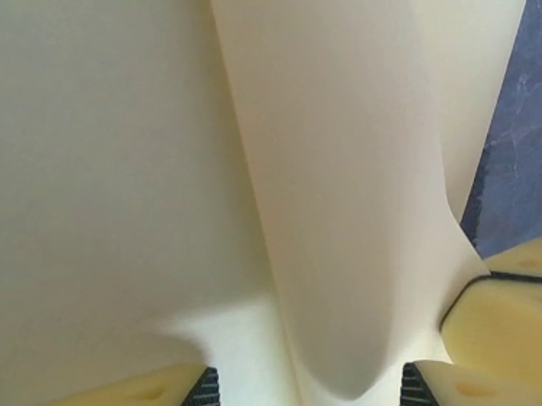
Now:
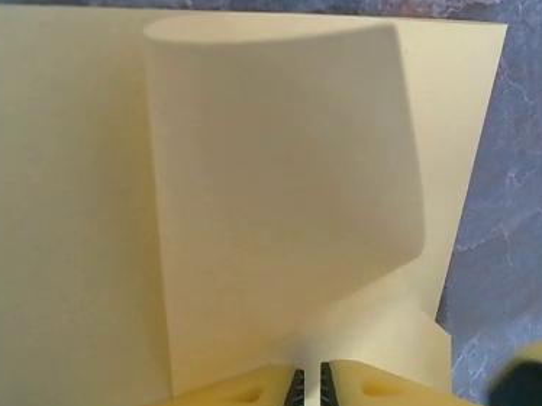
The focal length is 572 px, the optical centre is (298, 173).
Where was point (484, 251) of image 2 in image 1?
[495, 154]
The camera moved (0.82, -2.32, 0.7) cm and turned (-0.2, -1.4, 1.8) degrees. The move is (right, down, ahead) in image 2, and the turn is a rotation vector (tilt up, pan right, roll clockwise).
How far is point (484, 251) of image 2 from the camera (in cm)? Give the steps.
Same point in image 1: (495, 154)
Lens distortion: small
With the camera's turn undone = (495, 154) rotated by (0.2, 1.4, -1.8) degrees = (510, 145)
Shift in y = 145 - 251 = -106 px
Pixels from centre = 145 - 173 = -28 px
Depth = (focal length * move down - pixels from centre * move ahead) / shift = (572 * (-2.32) - (-28) * 0.7) / (-106) = (-1327.04 - (-19.6)) / (-106) = -1307.44 / (-106) = 12.3 cm
